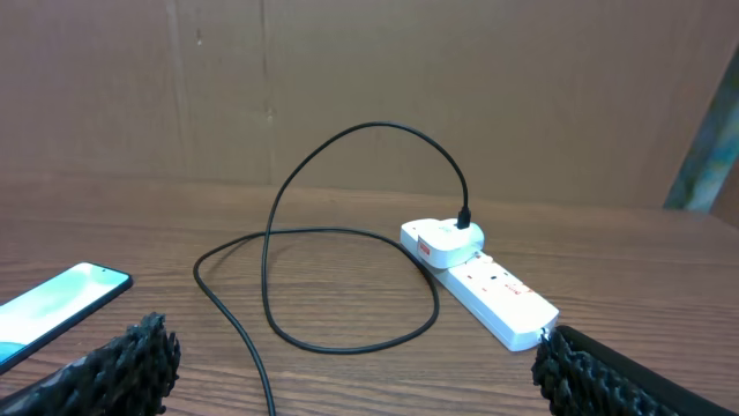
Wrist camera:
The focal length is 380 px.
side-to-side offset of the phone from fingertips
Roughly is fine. Left by 29 cm
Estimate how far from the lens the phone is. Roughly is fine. 35 cm
